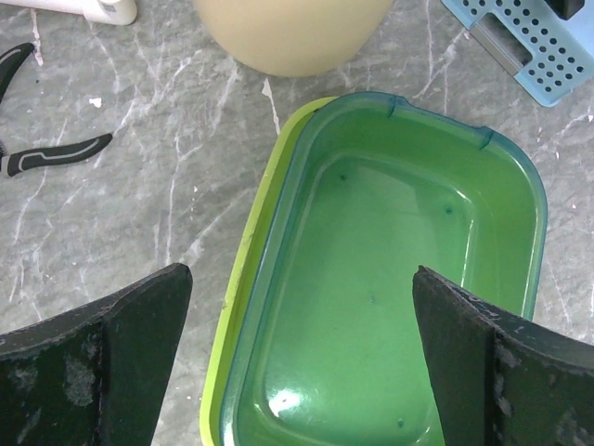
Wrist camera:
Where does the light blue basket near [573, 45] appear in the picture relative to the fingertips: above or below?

Above

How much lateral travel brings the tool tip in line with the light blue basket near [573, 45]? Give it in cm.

27.2 centimeters right

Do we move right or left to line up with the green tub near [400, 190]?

Right

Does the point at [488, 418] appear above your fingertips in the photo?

No

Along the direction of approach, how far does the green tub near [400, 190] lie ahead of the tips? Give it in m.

0.236 meters

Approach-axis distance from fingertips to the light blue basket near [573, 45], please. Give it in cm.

33.0 centimeters

